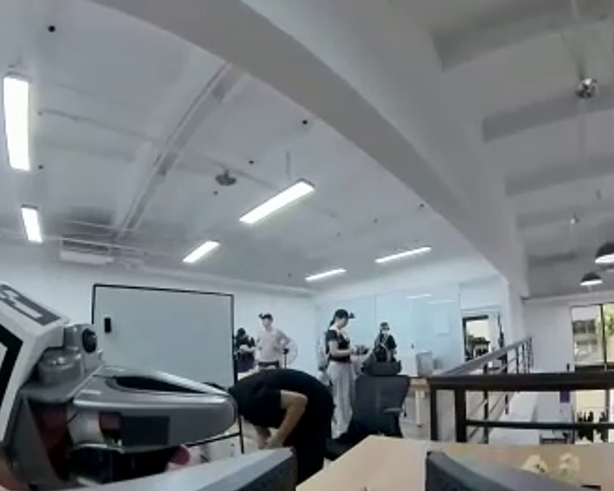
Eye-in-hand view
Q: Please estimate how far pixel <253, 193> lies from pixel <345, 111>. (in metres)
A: Measured in 3D, the distance from pixel <253, 193> to pixel <345, 111> is 3.8 m.
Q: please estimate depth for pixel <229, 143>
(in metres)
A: The distance between the lens and pixel <229, 143> is 3.7 m.
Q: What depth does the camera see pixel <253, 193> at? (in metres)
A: Pixel <253, 193> lies at roughly 4.9 m from the camera.
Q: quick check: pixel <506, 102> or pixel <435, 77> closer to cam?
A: Looking at pixel <506, 102> and pixel <435, 77>, what sits nearer the lens is pixel <435, 77>.
